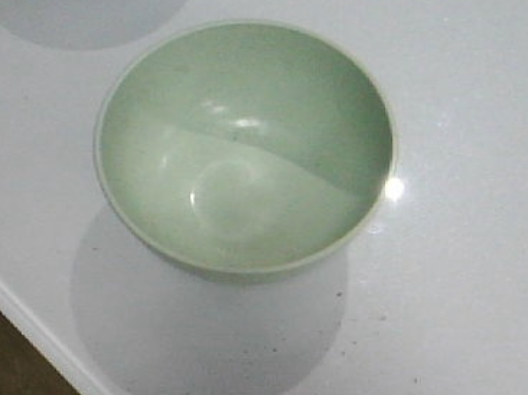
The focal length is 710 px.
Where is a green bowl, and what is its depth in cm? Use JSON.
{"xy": [245, 144], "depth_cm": 36.1}
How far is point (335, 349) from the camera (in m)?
0.337
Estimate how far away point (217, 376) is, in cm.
33.1
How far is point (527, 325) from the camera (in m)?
0.343
